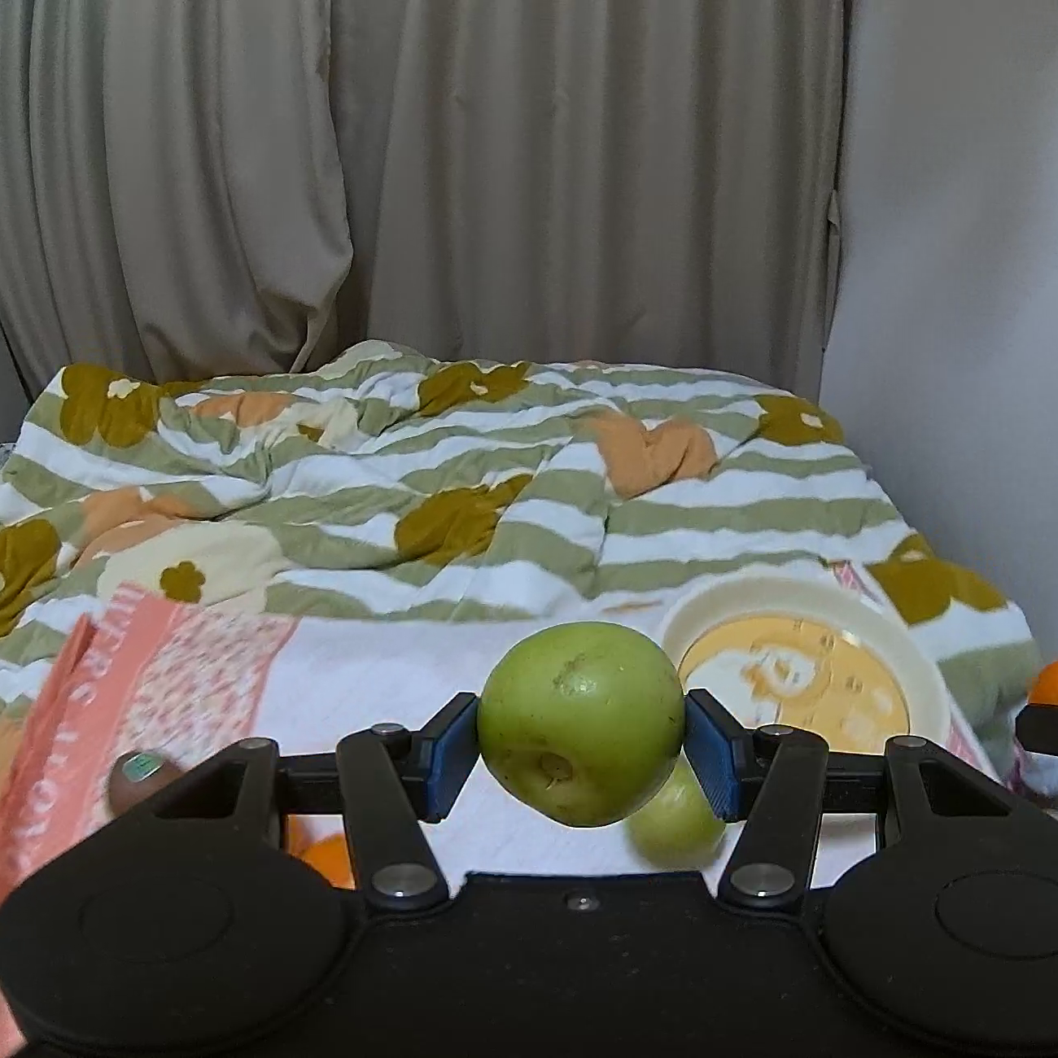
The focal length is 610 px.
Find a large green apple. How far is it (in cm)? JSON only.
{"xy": [580, 710], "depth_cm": 12.6}
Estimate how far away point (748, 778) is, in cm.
10.6
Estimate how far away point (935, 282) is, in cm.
89.6
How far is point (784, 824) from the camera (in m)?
0.07
